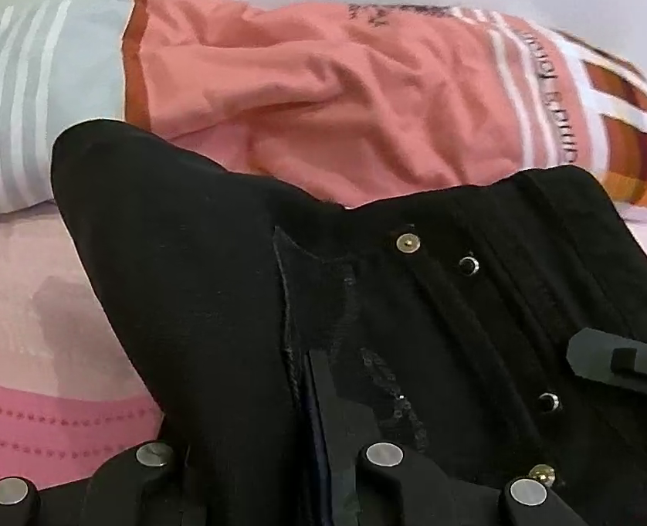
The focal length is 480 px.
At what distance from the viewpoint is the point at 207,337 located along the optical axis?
0.327ft

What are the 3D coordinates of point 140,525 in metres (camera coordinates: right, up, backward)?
(-0.027, -0.041, -0.061)

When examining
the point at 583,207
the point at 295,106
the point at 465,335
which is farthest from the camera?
the point at 295,106

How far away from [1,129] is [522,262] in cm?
27.0

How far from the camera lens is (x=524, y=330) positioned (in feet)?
0.55

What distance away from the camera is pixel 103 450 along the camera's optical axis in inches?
6.70

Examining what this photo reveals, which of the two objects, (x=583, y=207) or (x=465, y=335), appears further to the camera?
(x=583, y=207)

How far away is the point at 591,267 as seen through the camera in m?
0.18

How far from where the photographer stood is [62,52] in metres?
0.23

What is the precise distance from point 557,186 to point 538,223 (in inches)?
0.96

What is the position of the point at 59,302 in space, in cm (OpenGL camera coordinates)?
(-13.6, -2.2, -21.9)

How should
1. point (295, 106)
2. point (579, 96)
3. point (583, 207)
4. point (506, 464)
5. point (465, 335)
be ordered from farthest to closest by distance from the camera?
point (579, 96)
point (295, 106)
point (583, 207)
point (465, 335)
point (506, 464)

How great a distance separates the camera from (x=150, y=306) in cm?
9.9

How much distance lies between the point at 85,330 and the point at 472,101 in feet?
0.97

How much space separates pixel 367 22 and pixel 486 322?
25.5 cm

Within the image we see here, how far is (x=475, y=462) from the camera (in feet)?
0.45

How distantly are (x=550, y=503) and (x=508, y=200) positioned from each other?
0.16 m

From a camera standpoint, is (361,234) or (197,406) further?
(361,234)

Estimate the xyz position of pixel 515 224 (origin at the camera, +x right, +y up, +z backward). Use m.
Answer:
(0.084, 0.016, -0.194)

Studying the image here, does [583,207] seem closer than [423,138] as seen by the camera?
Yes

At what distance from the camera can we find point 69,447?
0.17 metres

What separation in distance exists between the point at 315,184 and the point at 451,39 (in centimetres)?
16.3

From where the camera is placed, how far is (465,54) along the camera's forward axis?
1.088 feet
